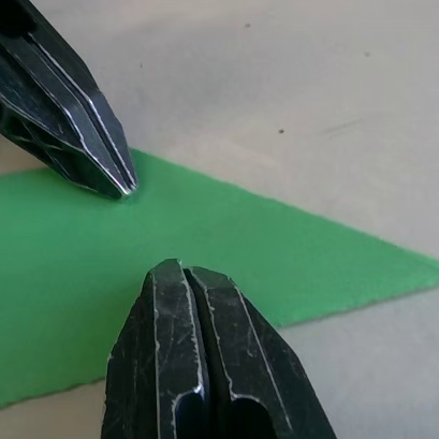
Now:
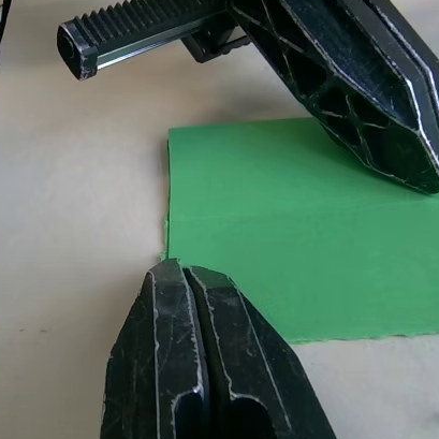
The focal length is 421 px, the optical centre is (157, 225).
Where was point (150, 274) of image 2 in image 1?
on the gripper
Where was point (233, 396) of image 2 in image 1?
on the gripper
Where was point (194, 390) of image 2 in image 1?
on the gripper
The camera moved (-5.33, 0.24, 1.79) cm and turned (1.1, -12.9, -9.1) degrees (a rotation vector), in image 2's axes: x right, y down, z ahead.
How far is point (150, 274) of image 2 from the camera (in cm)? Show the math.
Match in image 1: it moves with the camera, so can't triangulate
Depth by eye ≈ 8.3 cm
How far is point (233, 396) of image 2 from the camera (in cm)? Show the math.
Match in image 1: it moves with the camera, so can't triangulate
Depth by eye ≈ 5.6 cm
